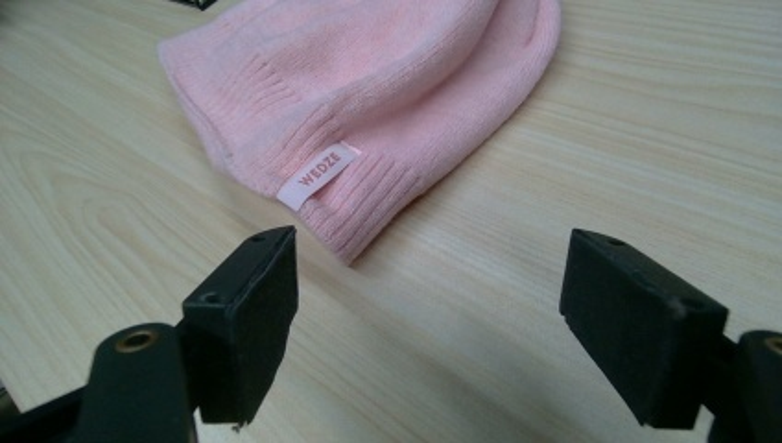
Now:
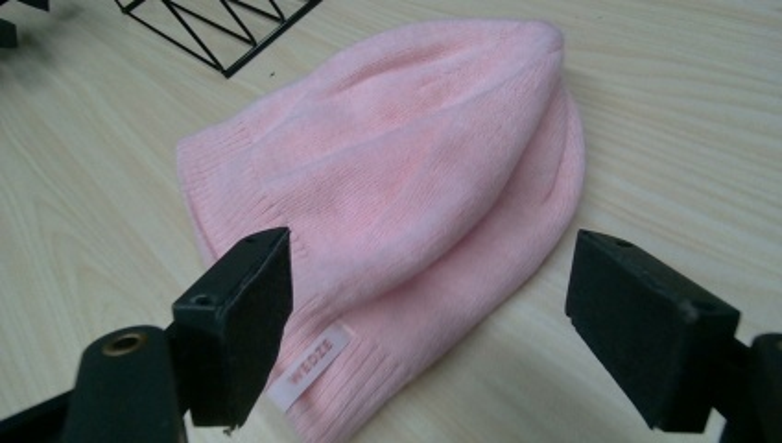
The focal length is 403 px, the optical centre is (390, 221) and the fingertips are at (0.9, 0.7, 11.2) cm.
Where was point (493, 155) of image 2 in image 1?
out of view
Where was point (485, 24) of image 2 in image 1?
out of view
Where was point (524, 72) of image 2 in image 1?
out of view
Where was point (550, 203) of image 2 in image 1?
[533, 43]
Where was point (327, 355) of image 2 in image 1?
[336, 164]
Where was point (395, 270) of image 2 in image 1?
[398, 79]
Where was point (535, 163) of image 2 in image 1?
[514, 10]
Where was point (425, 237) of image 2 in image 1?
[422, 50]
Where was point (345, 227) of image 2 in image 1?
[340, 80]
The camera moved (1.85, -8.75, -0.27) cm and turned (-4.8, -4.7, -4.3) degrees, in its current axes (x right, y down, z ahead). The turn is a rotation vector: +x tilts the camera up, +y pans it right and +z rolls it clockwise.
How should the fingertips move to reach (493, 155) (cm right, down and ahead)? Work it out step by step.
In image 1: out of view, so can't triangulate
Depth ≈ 16.5 cm
Right of the camera = (x - centre x) · depth / focal length = (493 - 390) · 16.5 / 403 = 4.2 cm
Down from the camera = (y - centre y) · depth / focal length = (155 - 221) · 16.5 / 403 = -2.7 cm
Offset = (right, down, depth) - fingertips = (4.2, -2.7, 16.5) - (0.9, 0.7, 11.2) = (3.3, -3.4, 5.3) cm
Would the fingertips close on that exact spot? no
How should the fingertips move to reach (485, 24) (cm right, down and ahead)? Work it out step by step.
In image 1: out of view, so can't triangulate
Depth ≈ 21.5 cm
Right of the camera ≈ 5.2 cm
Down from the camera ≈ -10.6 cm
Offset = (right, down, depth) - fingertips = (5.2, -10.6, 21.5) - (0.9, 0.7, 11.2) = (4.3, -11.3, 10.3) cm
Would the fingertips close on that exact spot? no
